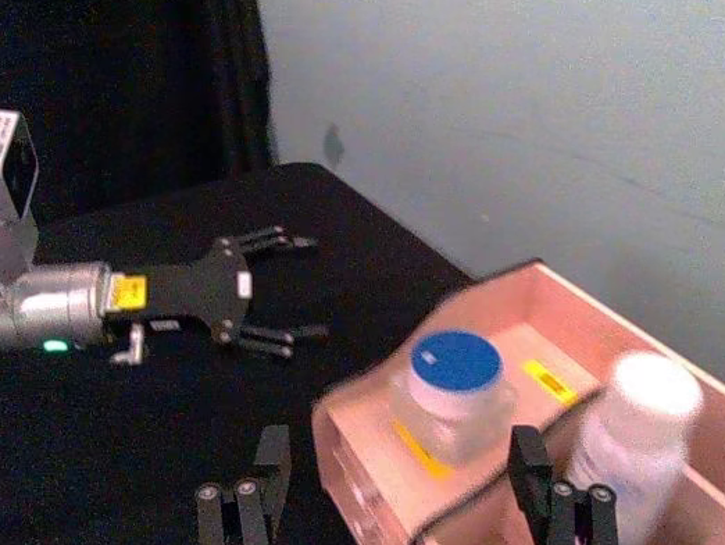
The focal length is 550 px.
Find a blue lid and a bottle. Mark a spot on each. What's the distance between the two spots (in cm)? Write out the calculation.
Blue lid: pixel (456, 360), depth ≈ 31.1 cm
Bottle: pixel (635, 433), depth ≈ 22.4 cm
Gap in the image plane ≈ 6.3 cm
Depth gap = 31.1 - 22.4 = 8.7 cm
Distance = √(gap in the image plane² + depth gap²) = √(6.3² + 8.7²) = 10.7 cm
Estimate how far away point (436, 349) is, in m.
0.319
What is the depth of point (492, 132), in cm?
52.6
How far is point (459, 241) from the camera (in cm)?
63.5
